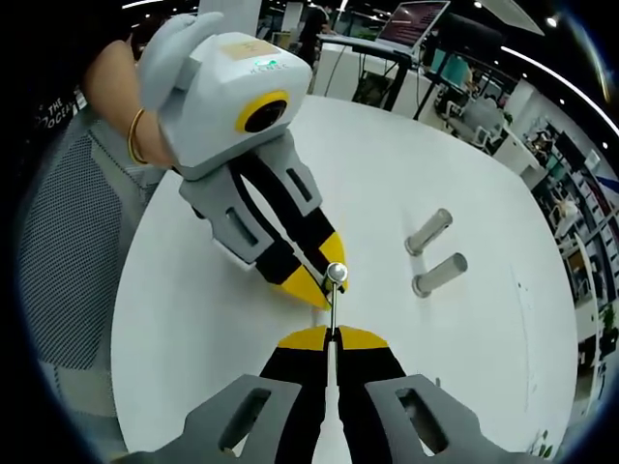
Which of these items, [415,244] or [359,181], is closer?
[415,244]

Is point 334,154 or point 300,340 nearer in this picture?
point 300,340

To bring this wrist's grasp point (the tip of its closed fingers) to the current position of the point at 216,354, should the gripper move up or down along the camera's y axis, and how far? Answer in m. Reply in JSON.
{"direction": "down", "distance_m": 0.034}

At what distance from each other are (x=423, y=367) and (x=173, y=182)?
357 millimetres

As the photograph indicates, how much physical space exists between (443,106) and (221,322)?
131.17 inches

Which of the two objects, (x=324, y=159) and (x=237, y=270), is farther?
(x=324, y=159)

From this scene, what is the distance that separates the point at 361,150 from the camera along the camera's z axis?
309 millimetres

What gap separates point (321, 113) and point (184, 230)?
1.092 ft

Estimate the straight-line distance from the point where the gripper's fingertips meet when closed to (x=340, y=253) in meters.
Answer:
0.055

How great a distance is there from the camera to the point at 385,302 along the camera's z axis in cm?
18.4

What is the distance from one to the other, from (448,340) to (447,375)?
0.040 meters

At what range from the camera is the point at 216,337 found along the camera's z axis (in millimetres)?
137

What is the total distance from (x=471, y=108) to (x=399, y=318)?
108.78 inches

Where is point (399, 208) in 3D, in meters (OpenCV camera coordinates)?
(0.101, -0.037, 0.254)

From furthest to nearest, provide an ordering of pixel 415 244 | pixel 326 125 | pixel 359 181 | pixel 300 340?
pixel 326 125 > pixel 359 181 > pixel 415 244 > pixel 300 340

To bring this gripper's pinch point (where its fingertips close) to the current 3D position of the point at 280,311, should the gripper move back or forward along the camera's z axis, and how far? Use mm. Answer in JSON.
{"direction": "forward", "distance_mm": 36}

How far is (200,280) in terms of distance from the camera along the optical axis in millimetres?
159

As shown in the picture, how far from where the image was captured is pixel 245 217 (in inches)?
4.40

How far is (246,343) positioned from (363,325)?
102mm

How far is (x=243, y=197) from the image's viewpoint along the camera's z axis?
114 mm

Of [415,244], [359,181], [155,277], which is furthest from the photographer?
[359,181]

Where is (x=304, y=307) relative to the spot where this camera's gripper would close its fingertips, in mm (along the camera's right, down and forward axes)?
(-20, 0, 42)

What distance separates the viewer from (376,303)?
0.182 metres

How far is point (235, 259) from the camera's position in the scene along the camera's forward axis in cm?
11.2

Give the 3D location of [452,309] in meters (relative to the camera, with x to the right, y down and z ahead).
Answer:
(0.149, 0.084, 0.190)

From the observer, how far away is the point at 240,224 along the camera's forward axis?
0.112m

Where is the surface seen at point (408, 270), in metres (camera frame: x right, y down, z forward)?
(0.094, 0.037, 0.207)
